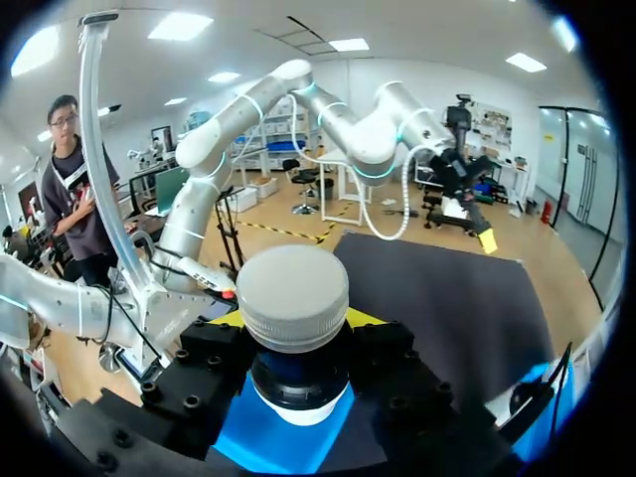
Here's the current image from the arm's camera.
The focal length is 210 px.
- Pixel (134, 185) — depth?
a: 4.5 ft b: 7.3 ft
- a: 4.5 ft
- Which one's nearer, pixel (261, 202) or pixel (287, 255)?
a: pixel (261, 202) b: pixel (287, 255)
- b: pixel (287, 255)
- How far back from the lens is pixel (450, 217)?
a: 11.8 ft b: 3.6 ft c: 6.5 ft d: 2.0 ft
- c: 6.5 ft
- Camera-wise, pixel (355, 323) or pixel (273, 320), which is closer?
a: pixel (355, 323) b: pixel (273, 320)
- b: pixel (273, 320)
- How far into the scene is pixel (270, 159), counting from the camera?
a: 28.2 ft b: 14.8 ft
- b: 14.8 ft
